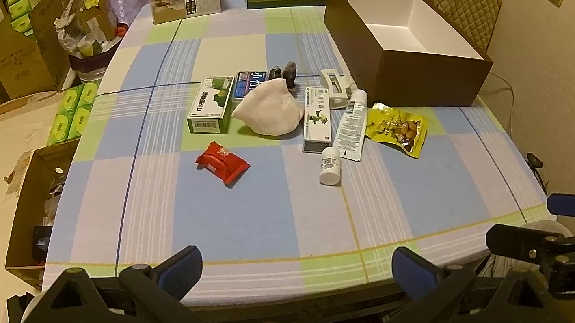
For the yellow snack pouch versus the red packet, the bigger one in real life is the yellow snack pouch.
The yellow snack pouch, when compared with the red packet in the photo, sits on the right.
For the white tube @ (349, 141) to get to the red packet, it must be dragged across the image to the left.
Carrying the red packet to the small white bottle means a horizontal move to the right in the frame.
